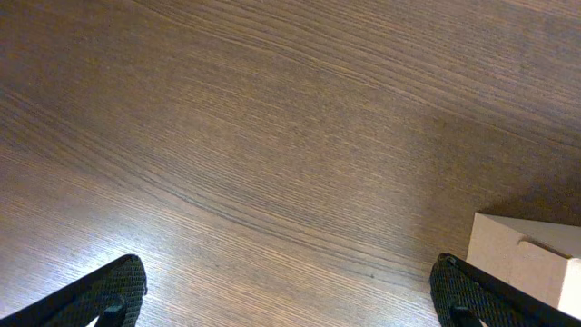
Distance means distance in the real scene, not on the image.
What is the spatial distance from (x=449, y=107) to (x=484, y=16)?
0.082 m

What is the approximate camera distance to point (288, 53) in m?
0.272

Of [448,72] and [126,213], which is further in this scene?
[126,213]

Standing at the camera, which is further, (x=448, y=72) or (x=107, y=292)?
(x=448, y=72)

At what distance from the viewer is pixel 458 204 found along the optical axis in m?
0.268

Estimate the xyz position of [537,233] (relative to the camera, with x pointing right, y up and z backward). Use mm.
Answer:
(176, -49, -208)

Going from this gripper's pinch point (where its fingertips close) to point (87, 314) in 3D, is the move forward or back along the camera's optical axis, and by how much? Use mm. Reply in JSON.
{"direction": "back", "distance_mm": 26}

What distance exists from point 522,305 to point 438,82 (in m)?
0.239

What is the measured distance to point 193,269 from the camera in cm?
29.7

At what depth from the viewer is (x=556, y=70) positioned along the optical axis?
0.825ft

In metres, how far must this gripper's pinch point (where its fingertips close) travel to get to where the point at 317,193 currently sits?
0.186

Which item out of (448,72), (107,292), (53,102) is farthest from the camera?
(53,102)

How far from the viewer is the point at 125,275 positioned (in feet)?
0.279

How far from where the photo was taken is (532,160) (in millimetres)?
258

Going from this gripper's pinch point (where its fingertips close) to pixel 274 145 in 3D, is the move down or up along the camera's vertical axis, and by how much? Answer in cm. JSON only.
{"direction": "up", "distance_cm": 5.1}

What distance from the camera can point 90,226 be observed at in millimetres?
306

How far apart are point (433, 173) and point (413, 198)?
29mm

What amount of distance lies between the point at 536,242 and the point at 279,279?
20.7 cm

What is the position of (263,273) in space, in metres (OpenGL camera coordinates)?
(-0.027, -0.108, -0.291)

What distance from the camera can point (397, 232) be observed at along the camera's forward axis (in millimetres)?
275

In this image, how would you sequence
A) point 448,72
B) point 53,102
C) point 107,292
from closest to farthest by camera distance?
point 107,292, point 448,72, point 53,102

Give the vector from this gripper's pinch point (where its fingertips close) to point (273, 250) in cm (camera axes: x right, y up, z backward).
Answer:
(-1.6, -5.0, -19.2)

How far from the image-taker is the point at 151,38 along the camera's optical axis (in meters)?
0.284

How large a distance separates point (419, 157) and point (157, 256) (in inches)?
10.83

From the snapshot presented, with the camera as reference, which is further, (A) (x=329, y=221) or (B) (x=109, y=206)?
(B) (x=109, y=206)

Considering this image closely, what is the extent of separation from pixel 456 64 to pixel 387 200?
0.135m

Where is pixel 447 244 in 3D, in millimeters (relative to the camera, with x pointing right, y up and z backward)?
(144, -74, -271)
